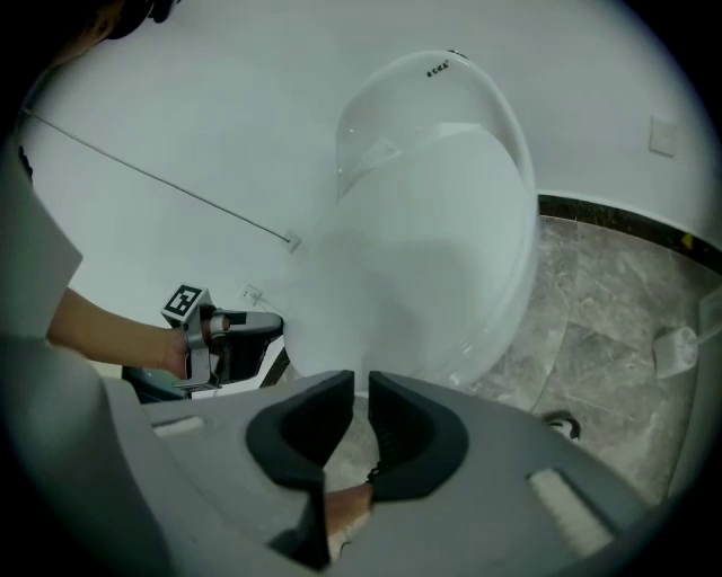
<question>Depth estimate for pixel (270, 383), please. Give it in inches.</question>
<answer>38.0</answer>
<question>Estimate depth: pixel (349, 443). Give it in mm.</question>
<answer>507</answer>
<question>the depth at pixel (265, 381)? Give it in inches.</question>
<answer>37.3</answer>
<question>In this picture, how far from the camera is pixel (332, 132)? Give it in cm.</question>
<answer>75.6</answer>
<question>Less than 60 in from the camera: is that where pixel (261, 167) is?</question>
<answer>Yes</answer>
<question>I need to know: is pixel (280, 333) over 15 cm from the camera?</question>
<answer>Yes</answer>
